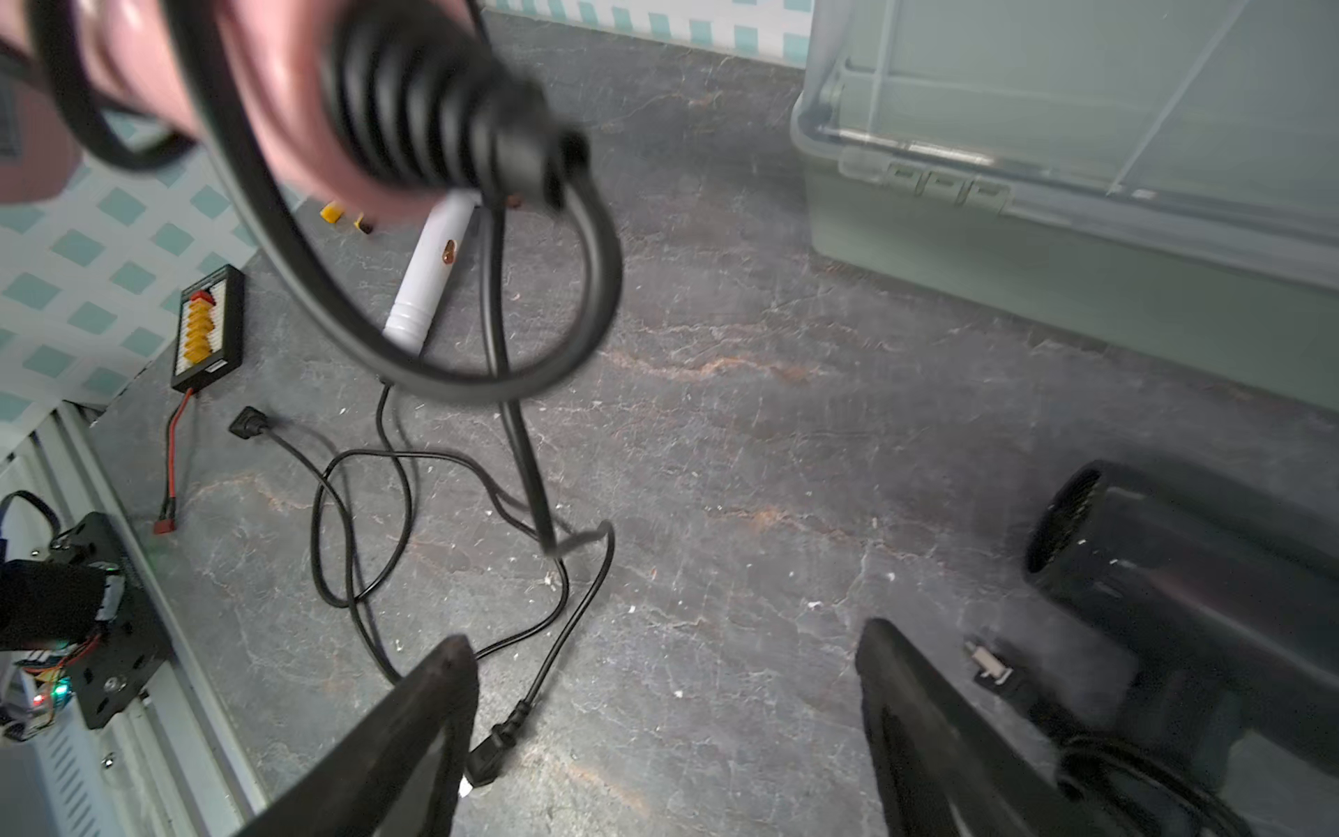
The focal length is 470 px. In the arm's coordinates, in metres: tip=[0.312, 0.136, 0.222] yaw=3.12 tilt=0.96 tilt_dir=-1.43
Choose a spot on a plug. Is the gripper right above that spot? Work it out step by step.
Plug: at (485, 759)
Where the gripper would land: (740, 668)
Error right in the picture ≈ -0.160 m
Error up in the picture ≈ -0.048 m
Picture right, in the arm's axes = (cos(yaw), sin(yaw)) = (cos(3.12), sin(3.12)) = (-1.000, 0.022)
Picture up, in the arm's axes = (-sin(yaw), cos(yaw)) = (-0.022, -1.000)
Move = error right × picture right + error up × picture up = -0.160 × (-1.000, 0.022) + (-0.048) × (-0.022, -1.000) = (0.161, 0.044) m
New position = tip + move = (0.312, 0.136) + (0.161, 0.044) = (0.473, 0.180) m
Length of the move = √(0.161² + 0.044²) = 0.167 m
Lined up (within 0.02 m)? 0.167 ≥ 0.02, so no
